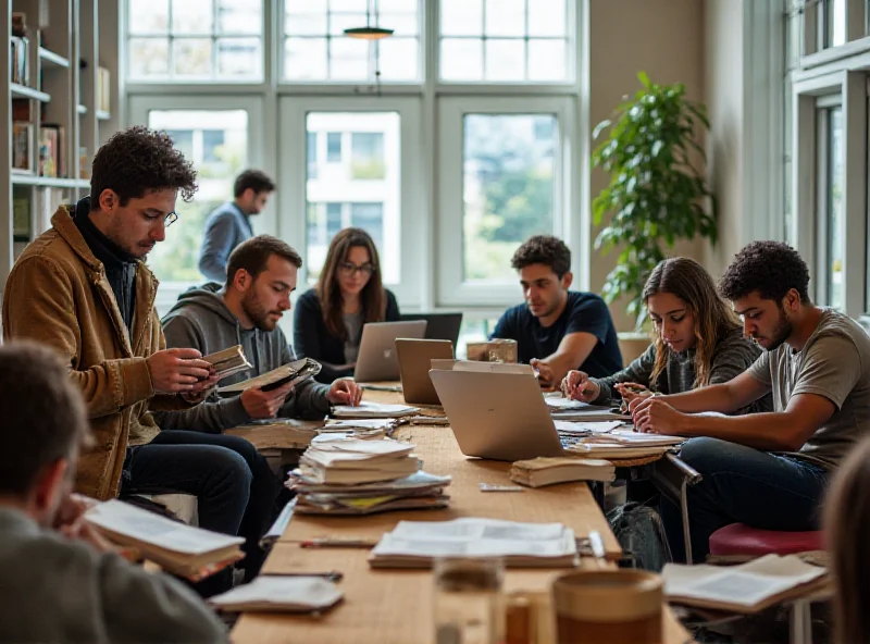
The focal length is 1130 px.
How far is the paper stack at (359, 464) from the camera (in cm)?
218.9
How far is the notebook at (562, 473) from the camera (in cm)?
238.5
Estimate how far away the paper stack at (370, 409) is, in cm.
338.6
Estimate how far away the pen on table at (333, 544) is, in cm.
192.8
